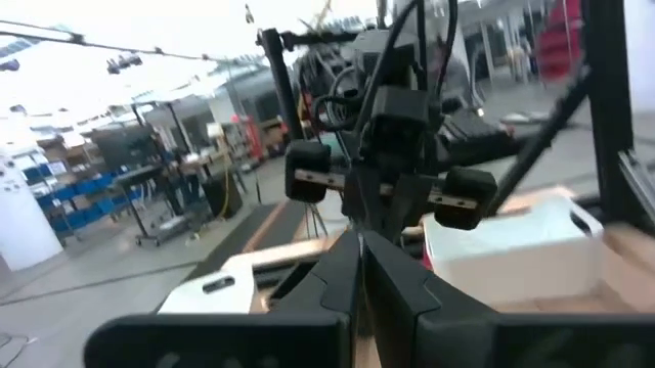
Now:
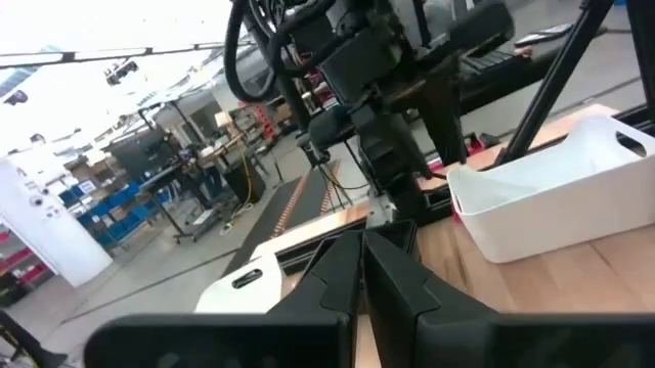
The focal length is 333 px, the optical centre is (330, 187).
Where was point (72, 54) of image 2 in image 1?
[80, 36]
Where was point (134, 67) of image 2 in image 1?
[137, 62]
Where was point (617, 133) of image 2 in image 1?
[571, 212]
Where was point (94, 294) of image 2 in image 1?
[32, 283]
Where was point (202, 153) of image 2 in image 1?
[185, 159]
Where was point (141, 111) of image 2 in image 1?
[134, 106]
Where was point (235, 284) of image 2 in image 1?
[206, 290]
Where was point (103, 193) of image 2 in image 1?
[71, 178]
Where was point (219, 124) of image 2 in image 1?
[210, 134]
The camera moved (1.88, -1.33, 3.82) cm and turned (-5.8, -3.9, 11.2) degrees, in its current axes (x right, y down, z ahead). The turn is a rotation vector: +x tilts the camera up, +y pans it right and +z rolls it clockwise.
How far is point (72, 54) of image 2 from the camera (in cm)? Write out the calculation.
Match in image 1: (80, 36)
Lens distortion: small
Without the rotation = (80, 36) rotated by (5.8, 3.9, -11.2) degrees = (77, 53)
Parallax in x = 77 - 72 = 5 px, too small to triangulate
Depth ≈ 337.3 cm
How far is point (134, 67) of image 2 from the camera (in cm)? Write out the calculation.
Match in image 1: (137, 62)
Lens distortion: small
Without the rotation = (137, 62) rotated by (5.8, 3.9, -11.2) degrees = (136, 66)
Parallax in x = 136 - 134 = 2 px, too small to triangulate
Depth ≈ 448.5 cm
